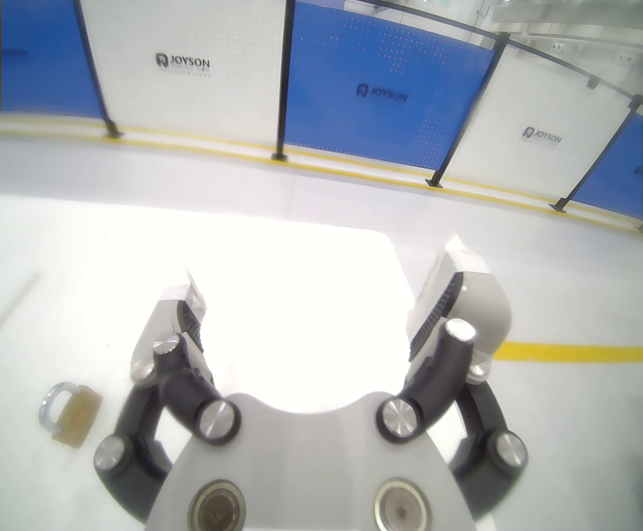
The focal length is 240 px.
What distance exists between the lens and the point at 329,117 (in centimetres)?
185.1

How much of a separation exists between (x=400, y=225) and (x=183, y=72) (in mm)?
1895

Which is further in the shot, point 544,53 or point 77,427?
point 544,53

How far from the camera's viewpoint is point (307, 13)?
1.428 m

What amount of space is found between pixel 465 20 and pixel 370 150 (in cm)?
101.1

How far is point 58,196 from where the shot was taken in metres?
1.346

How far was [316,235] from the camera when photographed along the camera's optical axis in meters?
0.443

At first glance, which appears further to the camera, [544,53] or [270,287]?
[544,53]

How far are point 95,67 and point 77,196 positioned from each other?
3.560ft

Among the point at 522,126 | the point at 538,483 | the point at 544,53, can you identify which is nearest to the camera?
the point at 538,483

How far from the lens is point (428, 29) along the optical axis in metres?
1.467

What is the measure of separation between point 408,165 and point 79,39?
8.663 ft

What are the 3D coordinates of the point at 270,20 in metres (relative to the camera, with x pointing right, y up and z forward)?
(-0.313, 1.509, 1.458)

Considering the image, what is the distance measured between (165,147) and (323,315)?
88.13 inches

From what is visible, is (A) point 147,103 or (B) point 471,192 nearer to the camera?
(A) point 147,103

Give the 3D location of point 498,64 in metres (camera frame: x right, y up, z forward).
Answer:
(1.250, 1.338, 1.560)

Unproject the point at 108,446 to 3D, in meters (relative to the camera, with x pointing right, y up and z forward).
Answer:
(-0.060, -0.055, 0.063)

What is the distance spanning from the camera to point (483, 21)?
1.433m

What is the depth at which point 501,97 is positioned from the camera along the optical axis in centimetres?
169.4

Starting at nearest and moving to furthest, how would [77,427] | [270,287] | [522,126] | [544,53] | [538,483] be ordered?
[77,427], [270,287], [538,483], [544,53], [522,126]

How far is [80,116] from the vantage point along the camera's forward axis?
1.838 metres

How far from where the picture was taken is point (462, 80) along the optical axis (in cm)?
164.0

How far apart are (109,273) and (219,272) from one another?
0.476 feet
